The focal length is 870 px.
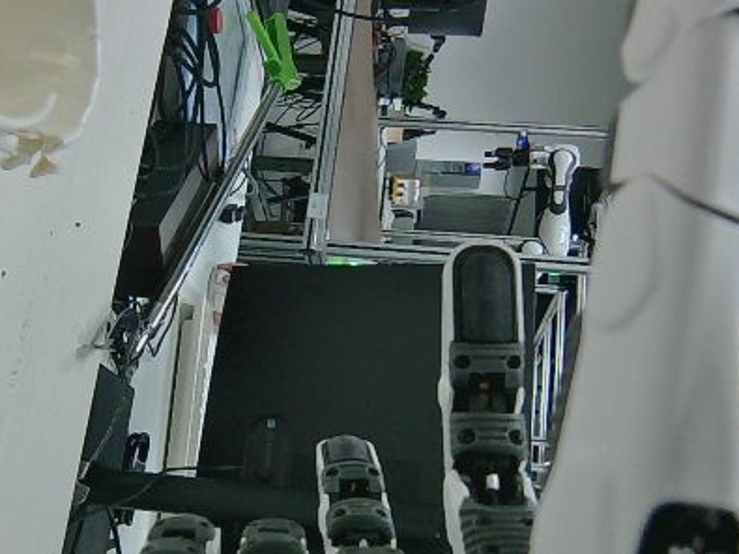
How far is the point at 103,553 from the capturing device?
751 mm

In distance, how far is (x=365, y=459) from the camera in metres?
0.21

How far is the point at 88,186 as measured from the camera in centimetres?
57.3

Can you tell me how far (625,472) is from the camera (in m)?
0.08

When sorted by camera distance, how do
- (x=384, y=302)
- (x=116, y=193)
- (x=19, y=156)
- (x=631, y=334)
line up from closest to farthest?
(x=631, y=334), (x=19, y=156), (x=116, y=193), (x=384, y=302)

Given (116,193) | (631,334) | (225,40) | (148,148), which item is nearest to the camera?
(631,334)

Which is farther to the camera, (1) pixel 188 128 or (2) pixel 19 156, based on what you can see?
(1) pixel 188 128

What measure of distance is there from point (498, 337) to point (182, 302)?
0.86 meters

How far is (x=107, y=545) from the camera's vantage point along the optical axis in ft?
2.50

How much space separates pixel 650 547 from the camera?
0.239ft

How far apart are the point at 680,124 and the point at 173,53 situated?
77.0 cm

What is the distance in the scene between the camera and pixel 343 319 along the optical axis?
0.83 meters

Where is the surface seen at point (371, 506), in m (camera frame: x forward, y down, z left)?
(0.191, 0.051, 0.000)

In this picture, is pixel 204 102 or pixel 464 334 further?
pixel 204 102

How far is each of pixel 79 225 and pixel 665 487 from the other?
535 mm

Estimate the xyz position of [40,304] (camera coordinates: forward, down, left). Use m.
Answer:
(0.508, 0.016, 0.198)

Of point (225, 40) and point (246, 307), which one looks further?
point (225, 40)

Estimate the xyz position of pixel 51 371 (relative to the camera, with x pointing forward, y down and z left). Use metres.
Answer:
(0.526, 0.058, 0.199)

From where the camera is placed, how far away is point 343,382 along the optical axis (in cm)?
80.1

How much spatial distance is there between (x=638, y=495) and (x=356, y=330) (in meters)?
0.75

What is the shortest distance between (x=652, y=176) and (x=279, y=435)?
72.5 centimetres

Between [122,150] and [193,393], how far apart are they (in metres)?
0.45

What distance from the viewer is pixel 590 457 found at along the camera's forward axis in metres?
0.08
